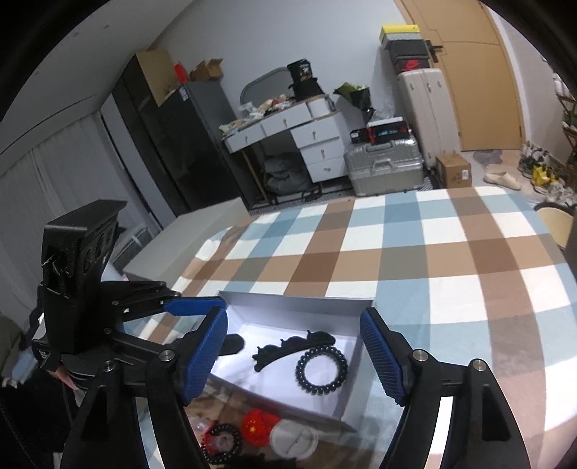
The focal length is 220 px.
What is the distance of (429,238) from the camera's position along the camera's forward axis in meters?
0.27

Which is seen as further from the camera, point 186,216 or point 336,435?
point 186,216

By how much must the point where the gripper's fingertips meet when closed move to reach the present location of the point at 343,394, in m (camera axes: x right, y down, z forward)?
(0.041, 0.089, 0.032)

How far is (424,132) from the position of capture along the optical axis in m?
1.09

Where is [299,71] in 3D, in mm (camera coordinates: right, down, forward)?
(33, -1235, 1173)

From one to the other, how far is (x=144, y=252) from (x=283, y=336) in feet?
2.26

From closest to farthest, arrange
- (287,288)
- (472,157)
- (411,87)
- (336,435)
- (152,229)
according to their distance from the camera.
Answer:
(336,435) → (287,288) → (411,87) → (472,157) → (152,229)

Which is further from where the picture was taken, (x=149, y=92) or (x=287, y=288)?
(x=149, y=92)

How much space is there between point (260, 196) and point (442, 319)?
210.3cm

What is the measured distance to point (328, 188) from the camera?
5.638 ft

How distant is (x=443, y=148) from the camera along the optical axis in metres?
1.10

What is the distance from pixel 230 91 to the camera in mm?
1762

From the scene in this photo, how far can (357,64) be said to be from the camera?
128.6 centimetres

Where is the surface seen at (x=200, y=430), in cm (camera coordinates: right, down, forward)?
(-10.3, 19.7, 16.7)

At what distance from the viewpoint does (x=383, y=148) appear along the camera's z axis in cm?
110.7

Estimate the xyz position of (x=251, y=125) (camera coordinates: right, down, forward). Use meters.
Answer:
(-0.338, -0.979, 1.527)

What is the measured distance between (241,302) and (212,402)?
0.13m

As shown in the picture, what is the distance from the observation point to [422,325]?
18.3cm

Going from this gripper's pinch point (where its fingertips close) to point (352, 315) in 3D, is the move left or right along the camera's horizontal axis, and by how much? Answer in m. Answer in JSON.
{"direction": "right", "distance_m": 0.049}

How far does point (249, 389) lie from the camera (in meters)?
0.20

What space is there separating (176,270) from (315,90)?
149.9cm

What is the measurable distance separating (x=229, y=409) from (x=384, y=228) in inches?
12.94

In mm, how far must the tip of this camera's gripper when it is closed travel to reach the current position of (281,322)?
120

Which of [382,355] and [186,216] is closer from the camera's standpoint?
[382,355]

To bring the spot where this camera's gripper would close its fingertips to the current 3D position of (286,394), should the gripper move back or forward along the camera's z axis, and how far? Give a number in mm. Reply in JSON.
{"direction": "forward", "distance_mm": 52}

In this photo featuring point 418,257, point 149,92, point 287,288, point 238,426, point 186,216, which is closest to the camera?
point 238,426

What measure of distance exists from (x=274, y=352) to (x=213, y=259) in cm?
32.0
